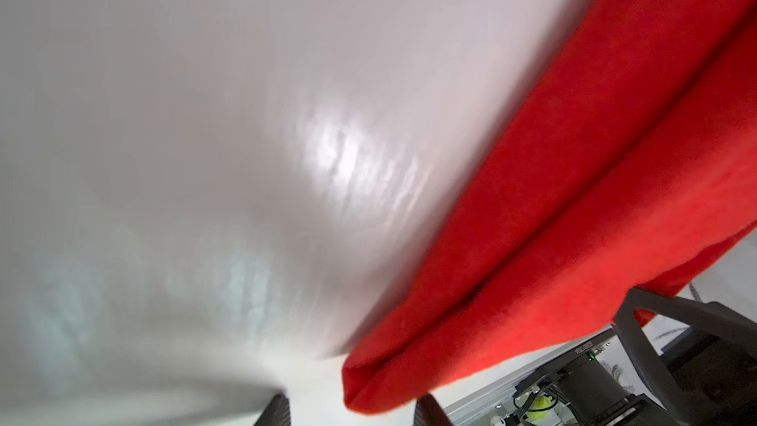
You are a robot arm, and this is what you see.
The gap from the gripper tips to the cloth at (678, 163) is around 3.7 inches.
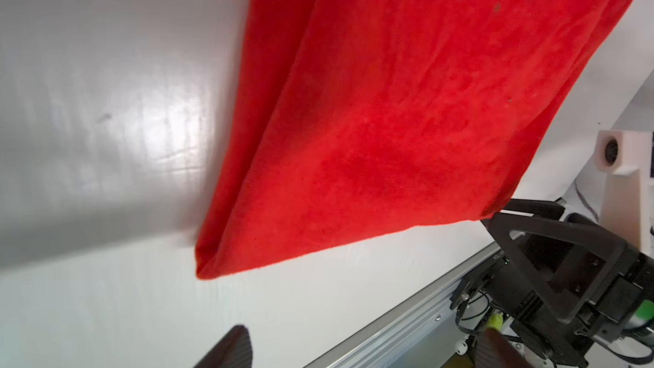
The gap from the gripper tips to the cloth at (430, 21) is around 4.2 inches.
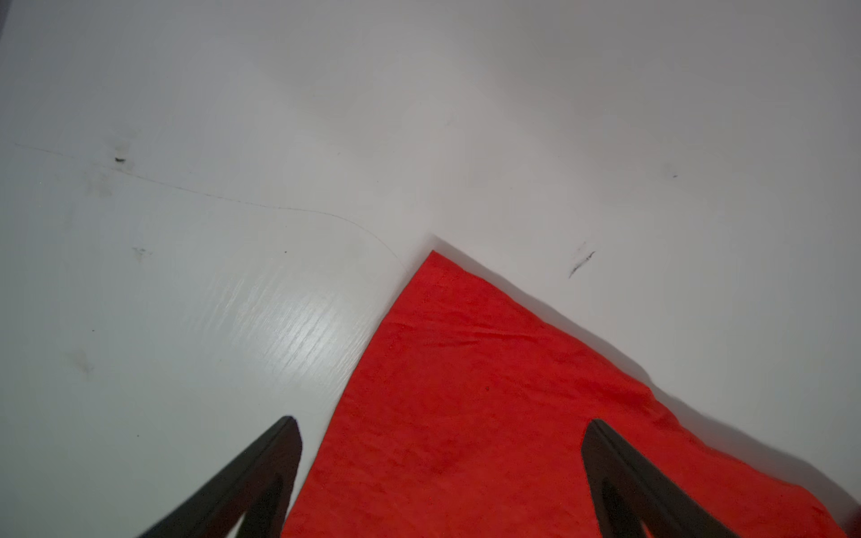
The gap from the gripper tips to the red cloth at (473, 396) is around 3.9 inches.
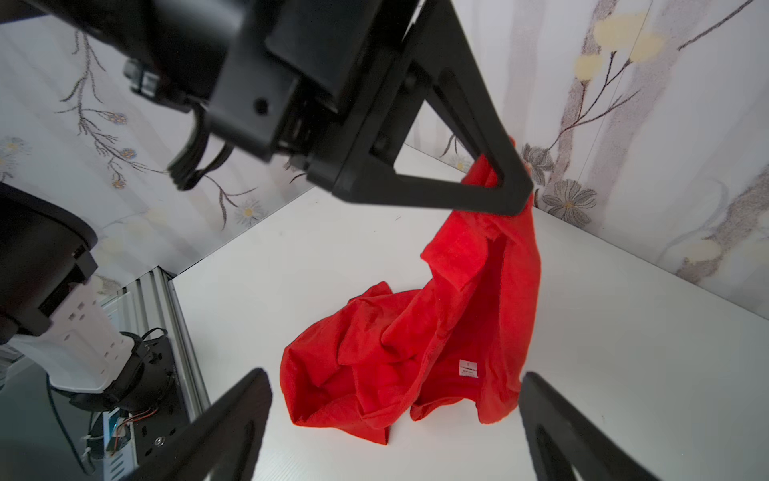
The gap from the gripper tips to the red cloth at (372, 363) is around 9.9 inches.
